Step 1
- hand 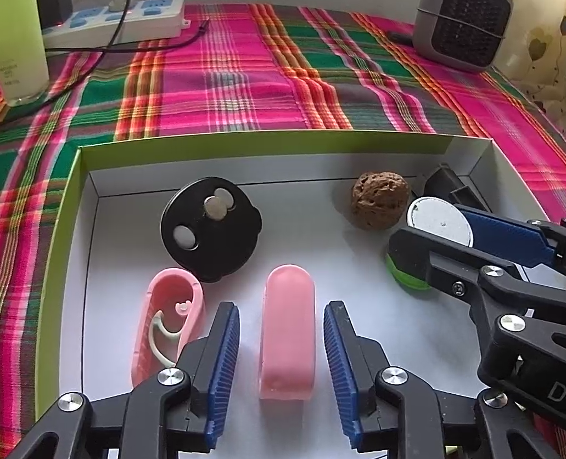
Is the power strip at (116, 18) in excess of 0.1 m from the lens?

Yes

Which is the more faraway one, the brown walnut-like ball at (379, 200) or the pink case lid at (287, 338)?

The brown walnut-like ball

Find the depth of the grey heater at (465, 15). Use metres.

0.284 m

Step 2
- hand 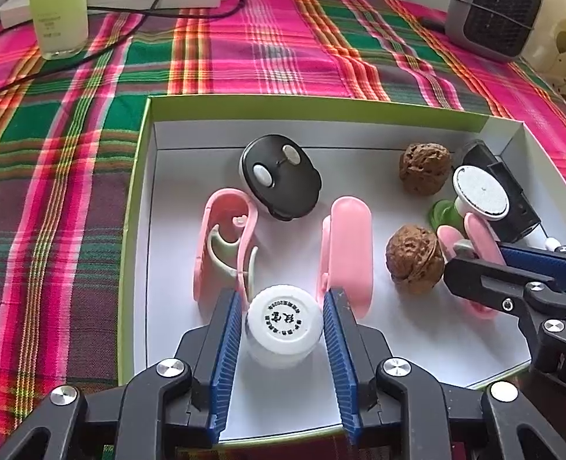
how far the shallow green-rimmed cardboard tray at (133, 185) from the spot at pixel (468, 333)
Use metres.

0.156 m

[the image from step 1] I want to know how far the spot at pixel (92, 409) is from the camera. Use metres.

0.067 m

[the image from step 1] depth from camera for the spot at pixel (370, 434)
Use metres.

0.063 m

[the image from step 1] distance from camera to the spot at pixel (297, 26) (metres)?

0.337 m

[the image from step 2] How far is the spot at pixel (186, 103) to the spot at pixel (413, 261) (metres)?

0.125 m

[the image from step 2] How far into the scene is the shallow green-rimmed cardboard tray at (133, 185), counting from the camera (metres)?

0.121 m

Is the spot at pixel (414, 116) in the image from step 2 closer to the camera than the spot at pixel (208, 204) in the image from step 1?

No

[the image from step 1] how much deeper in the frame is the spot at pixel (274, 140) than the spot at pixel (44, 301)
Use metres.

0.067 m

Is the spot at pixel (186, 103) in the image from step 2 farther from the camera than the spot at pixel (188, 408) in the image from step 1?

Yes

